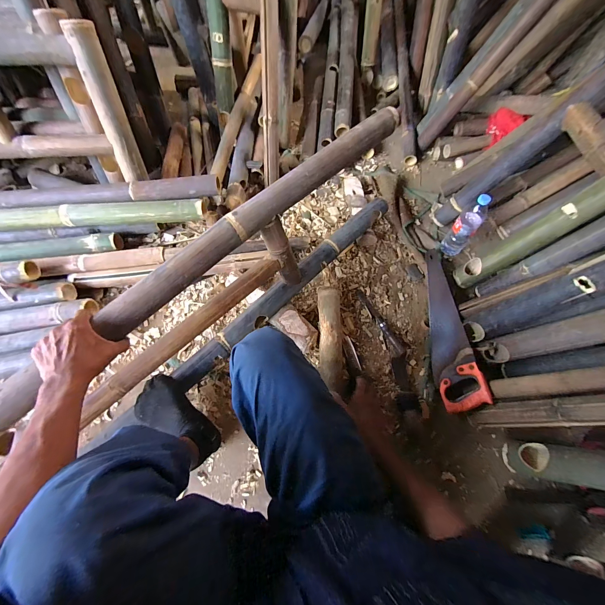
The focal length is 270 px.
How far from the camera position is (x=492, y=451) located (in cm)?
69.6

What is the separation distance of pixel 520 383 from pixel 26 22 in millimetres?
1560

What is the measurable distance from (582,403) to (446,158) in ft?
3.29

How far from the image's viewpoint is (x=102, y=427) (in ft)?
2.27

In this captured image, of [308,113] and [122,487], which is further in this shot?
[308,113]

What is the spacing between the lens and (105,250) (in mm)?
877

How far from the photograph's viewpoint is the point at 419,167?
44.88 inches

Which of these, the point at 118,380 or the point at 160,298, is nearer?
the point at 160,298

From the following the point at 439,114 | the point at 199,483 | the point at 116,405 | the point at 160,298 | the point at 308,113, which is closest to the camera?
the point at 160,298

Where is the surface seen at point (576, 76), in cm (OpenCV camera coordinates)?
(105.8, -87.1, 105.3)

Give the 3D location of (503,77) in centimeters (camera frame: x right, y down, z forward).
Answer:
(81.4, -91.0, 110.6)

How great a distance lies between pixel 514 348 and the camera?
2.242ft

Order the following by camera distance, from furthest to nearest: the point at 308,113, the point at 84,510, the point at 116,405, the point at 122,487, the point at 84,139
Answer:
the point at 308,113 > the point at 84,139 > the point at 116,405 > the point at 122,487 > the point at 84,510

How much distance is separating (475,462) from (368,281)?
0.56 m

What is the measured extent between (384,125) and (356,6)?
131.4cm

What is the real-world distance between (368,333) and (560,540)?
0.65 meters

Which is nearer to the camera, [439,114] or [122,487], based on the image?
[122,487]

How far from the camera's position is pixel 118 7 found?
2.847 ft

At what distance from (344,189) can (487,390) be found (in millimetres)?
818

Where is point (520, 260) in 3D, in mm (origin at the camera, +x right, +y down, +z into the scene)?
(596, -115, 745)

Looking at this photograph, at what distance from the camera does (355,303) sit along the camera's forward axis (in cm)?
87.1

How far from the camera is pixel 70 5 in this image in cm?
77.2

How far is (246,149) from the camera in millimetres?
1030
